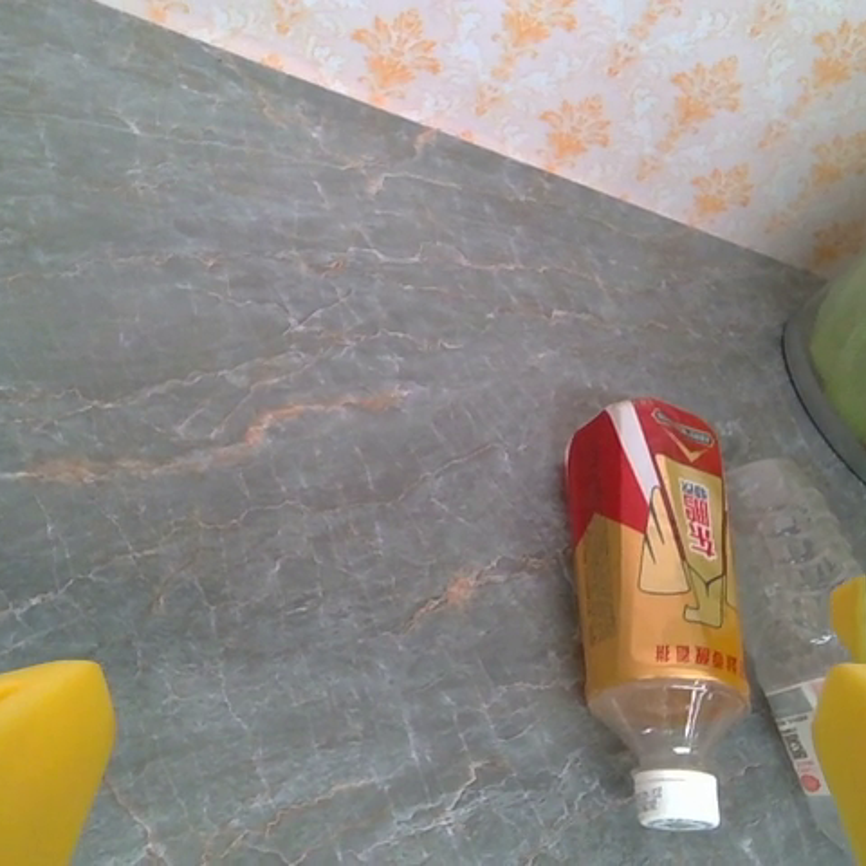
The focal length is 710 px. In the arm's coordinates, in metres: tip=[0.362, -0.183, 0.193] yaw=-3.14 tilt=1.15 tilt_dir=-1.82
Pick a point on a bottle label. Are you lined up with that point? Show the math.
Bottle label: at (792, 704)
Spot straight below the gripper: (197, 843)
Offset right in the image ≈ 0.266 m
Offset up in the image ≈ 0.072 m
Image right, in the arm's axes = (cos(yaw), sin(yaw)) = (cos(-3.14), sin(-3.14)) = (-1.000, -0.002)
Image up, in the arm's axes = (-sin(yaw), cos(yaw)) = (0.002, -1.000)
Move = offset right · image right + offset up · image up = 0.266 · (-1.000, -0.002) + 0.072 · (0.002, -1.000) = (-0.266, -0.073) m
Target = tip + move = (0.362, -0.183) + (-0.266, -0.073) = (0.096, -0.256) m
Distance to move = √((-0.266)² + (-0.073)²) = 0.276 m
Lined up (within 0.02 m)? 0.276 ≥ 0.02, so no
